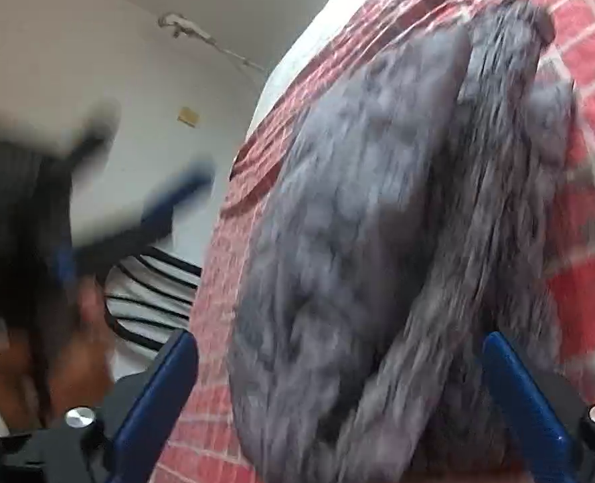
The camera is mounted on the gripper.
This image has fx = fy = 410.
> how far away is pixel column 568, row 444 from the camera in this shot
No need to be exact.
about 6 centimeters
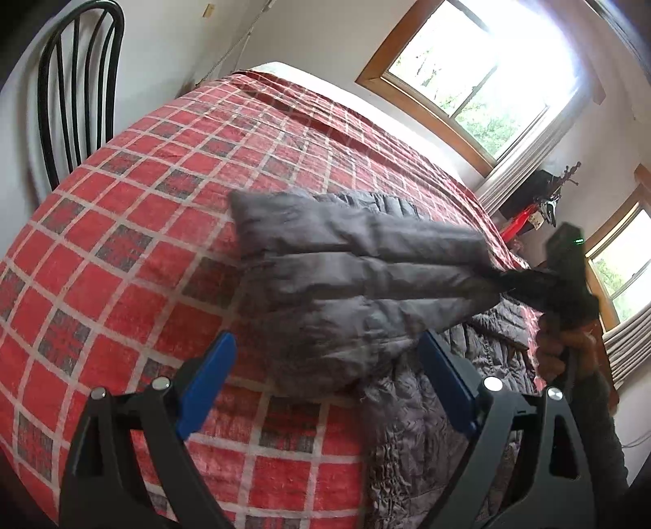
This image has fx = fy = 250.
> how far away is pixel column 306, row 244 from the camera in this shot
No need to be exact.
about 18 centimeters
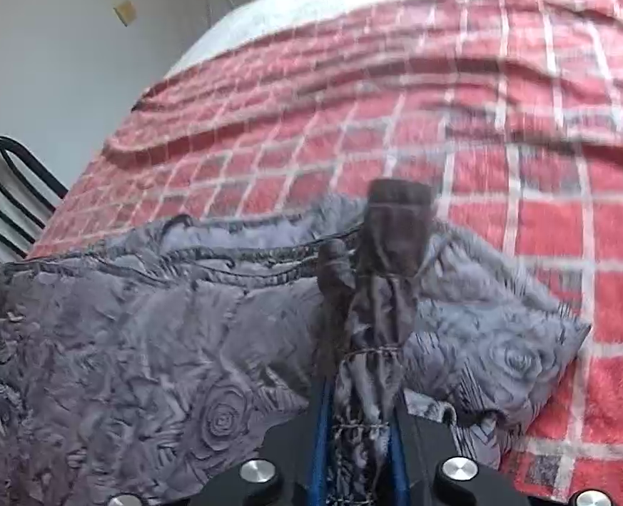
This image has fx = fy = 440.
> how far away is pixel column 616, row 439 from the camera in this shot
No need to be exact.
about 14 centimeters
